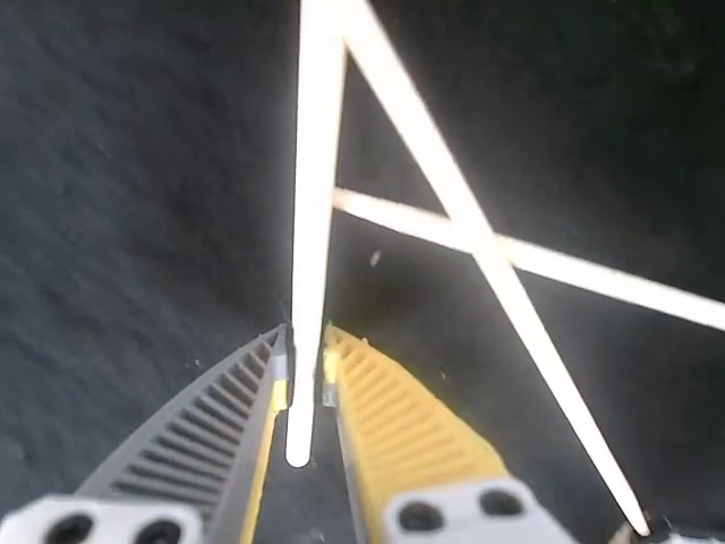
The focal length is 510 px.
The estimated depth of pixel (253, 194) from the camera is 11 cm.
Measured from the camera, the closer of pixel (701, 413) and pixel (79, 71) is pixel (79, 71).
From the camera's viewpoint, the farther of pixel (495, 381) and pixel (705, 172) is pixel (495, 381).
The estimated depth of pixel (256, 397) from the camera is 10 cm.
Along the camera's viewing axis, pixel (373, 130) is 11 cm out.
